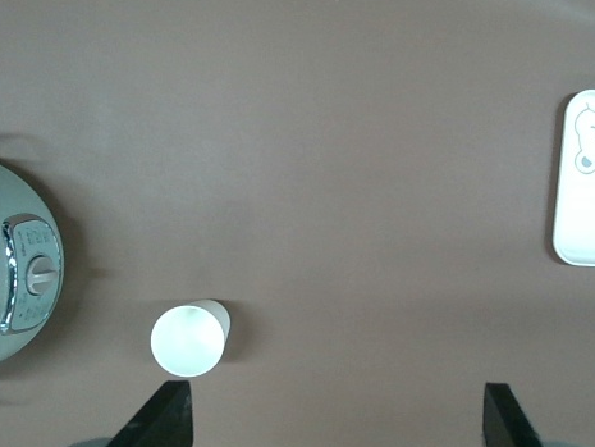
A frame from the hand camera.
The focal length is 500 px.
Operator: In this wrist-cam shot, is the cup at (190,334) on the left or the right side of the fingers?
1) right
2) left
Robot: 2)
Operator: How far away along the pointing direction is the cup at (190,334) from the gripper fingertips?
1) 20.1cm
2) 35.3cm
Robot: 2)
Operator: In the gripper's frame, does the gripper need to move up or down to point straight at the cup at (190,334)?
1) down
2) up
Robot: 1)
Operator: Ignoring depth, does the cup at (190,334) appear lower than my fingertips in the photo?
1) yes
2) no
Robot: 2)
